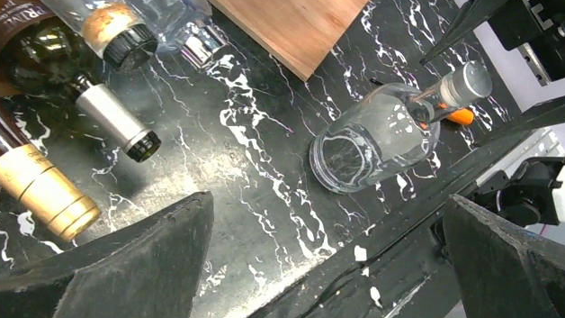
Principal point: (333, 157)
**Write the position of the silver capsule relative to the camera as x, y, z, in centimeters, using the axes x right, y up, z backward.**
(-18.5, 3.7, -31.7)

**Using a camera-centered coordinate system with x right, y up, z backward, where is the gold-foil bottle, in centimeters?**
(-18.5, -1.4, -23.5)

